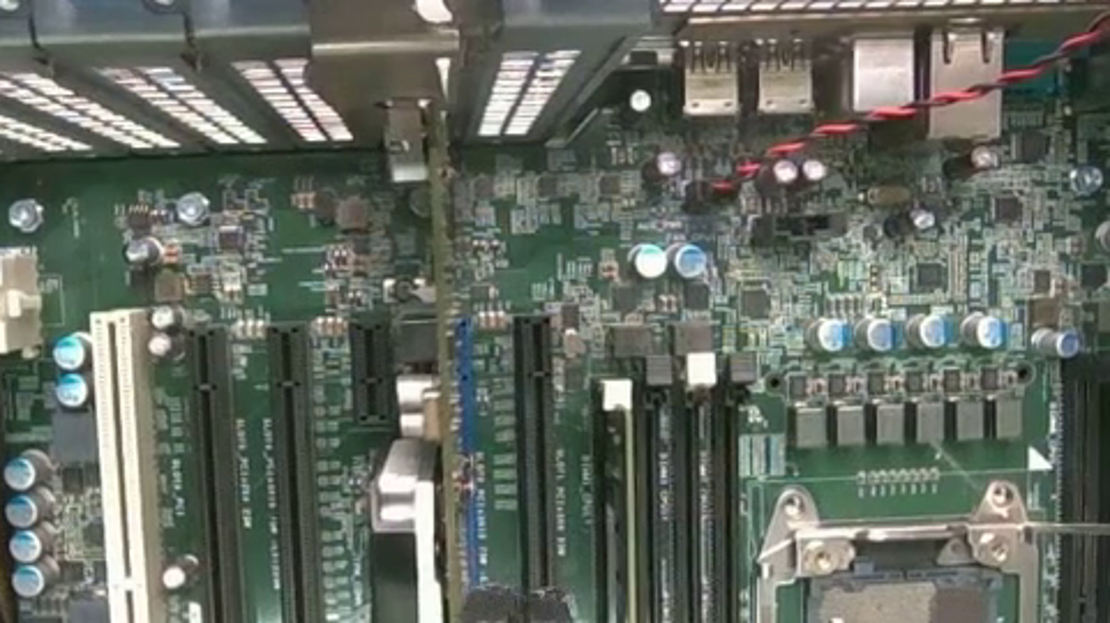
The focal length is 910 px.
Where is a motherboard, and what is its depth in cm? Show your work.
Position in the image: (732, 409)
Edge pixels: (8, 436), (1065, 436)
Size in the image = 1065 - 8 = 1057 px
Actual size ≈ 27.4 cm
Depth = focal length * actual size / size in the image = 910 * 27.4 / 1057 = 23.6 cm
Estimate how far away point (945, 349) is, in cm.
23.4
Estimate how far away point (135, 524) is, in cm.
21.8
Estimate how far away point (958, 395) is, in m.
0.235
